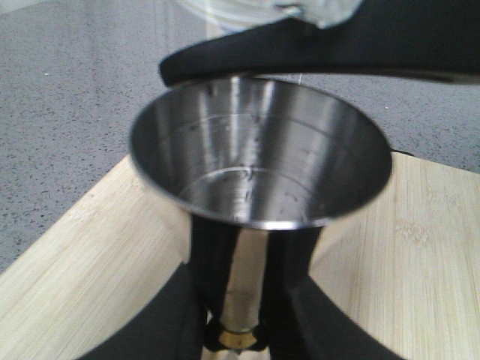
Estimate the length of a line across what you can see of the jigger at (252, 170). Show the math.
True size ≈ 5.7 cm
Endpoints: (198, 294), (291, 83)
Size in pixels = √((291 - 198)² + (294 - 83)²) = 231 px
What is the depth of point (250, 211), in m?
0.119
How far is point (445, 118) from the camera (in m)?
0.385
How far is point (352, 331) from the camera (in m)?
0.069
